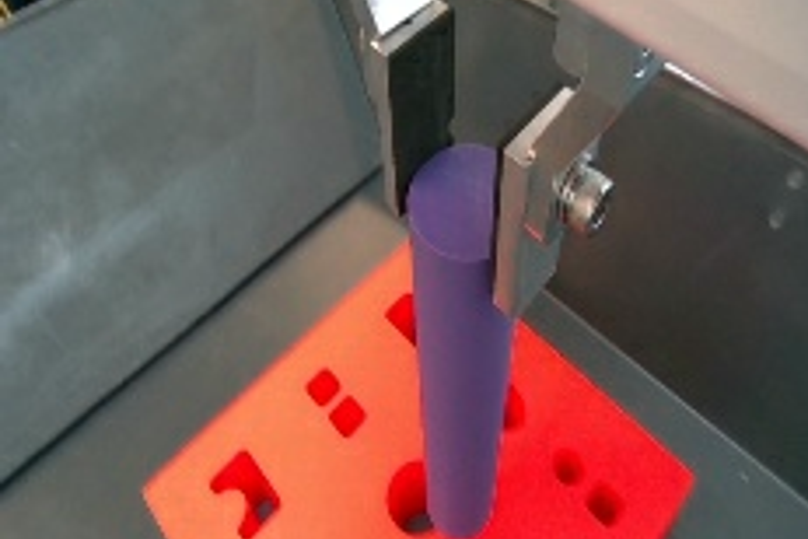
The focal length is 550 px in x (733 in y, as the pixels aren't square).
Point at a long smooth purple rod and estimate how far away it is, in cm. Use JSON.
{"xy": [463, 341], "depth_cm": 16.1}
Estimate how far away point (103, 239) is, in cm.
41.3
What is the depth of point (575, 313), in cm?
43.4
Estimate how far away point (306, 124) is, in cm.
49.2
